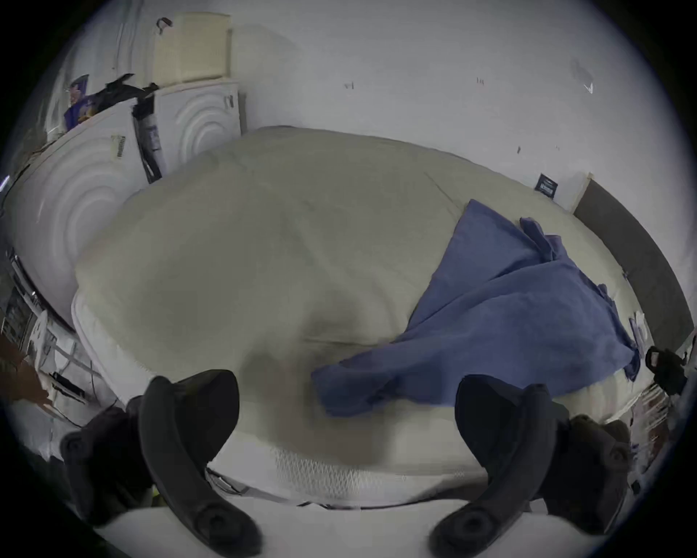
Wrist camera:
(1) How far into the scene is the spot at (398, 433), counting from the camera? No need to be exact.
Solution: The spot at (398, 433) sits about 13 cm away.
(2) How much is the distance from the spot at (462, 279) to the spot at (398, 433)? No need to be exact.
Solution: Around 19 cm, point to point.
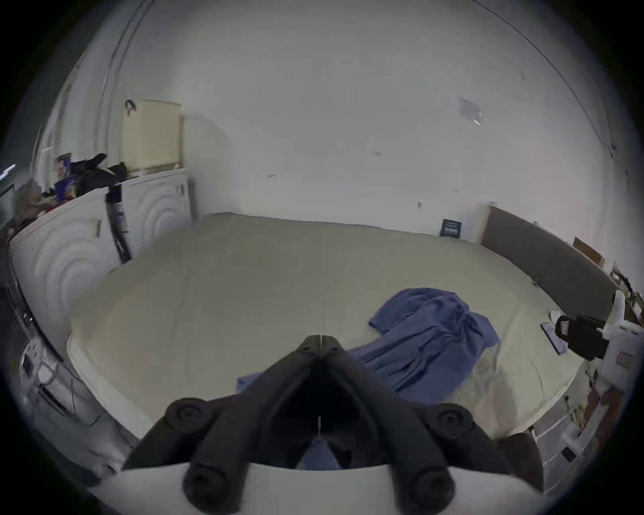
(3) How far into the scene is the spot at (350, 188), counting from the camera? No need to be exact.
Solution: The spot at (350, 188) sits about 113 cm away.
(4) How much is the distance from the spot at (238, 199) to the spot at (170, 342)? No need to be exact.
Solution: Around 109 cm, point to point.
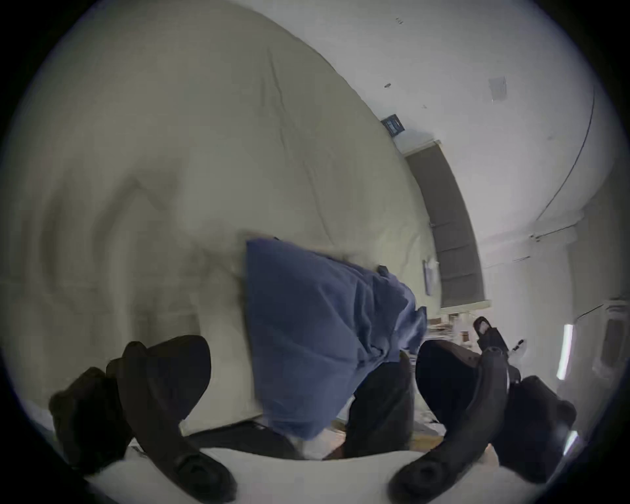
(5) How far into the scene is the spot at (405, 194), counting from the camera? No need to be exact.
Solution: The spot at (405, 194) sits about 73 cm away.
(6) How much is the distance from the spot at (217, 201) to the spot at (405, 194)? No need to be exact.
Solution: Around 79 cm, point to point.
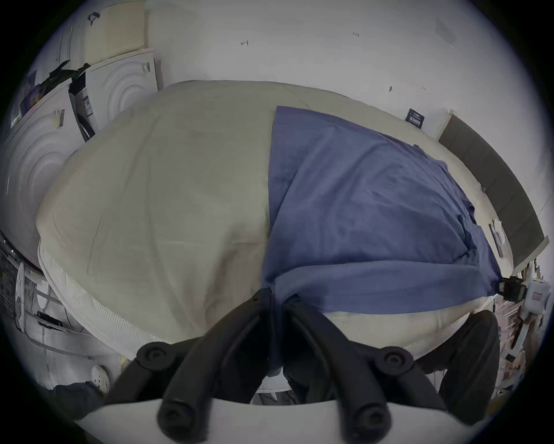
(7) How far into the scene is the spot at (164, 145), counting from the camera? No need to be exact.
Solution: The spot at (164, 145) sits about 23 cm away.
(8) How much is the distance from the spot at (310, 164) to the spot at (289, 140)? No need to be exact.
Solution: Around 7 cm, point to point.
